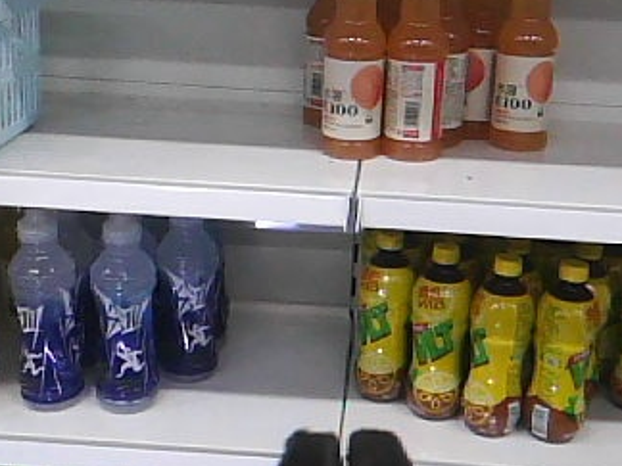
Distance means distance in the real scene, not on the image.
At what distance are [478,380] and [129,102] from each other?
1.794ft

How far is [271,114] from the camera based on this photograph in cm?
116.1

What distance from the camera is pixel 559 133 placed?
1132 millimetres

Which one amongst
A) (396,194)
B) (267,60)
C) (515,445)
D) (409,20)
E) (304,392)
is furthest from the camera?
(267,60)

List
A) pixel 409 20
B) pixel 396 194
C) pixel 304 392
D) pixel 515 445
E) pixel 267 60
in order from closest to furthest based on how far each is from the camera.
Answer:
pixel 396 194 → pixel 409 20 → pixel 515 445 → pixel 304 392 → pixel 267 60

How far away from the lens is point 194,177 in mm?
930

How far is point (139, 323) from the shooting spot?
3.456 ft

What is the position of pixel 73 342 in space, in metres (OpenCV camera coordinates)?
(-0.266, 0.124, 1.076)

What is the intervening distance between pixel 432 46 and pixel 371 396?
16.19 inches

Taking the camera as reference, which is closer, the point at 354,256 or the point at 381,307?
the point at 381,307

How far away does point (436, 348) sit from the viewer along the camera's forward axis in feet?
3.42

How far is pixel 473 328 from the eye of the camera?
1.02 meters

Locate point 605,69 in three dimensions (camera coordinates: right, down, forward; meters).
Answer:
(0.363, -0.201, 1.174)

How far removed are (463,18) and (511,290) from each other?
0.974ft

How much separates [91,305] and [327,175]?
331 millimetres

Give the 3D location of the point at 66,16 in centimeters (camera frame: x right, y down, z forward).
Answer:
(-30.7, -27.2, 121.9)

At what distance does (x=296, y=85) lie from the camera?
1215mm

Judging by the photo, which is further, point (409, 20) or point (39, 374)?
point (39, 374)

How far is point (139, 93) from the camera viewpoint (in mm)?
1232

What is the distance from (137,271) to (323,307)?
36.6 cm

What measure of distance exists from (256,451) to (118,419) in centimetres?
16.7

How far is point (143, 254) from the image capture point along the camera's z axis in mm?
1041

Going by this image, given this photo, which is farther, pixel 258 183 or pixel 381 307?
pixel 381 307
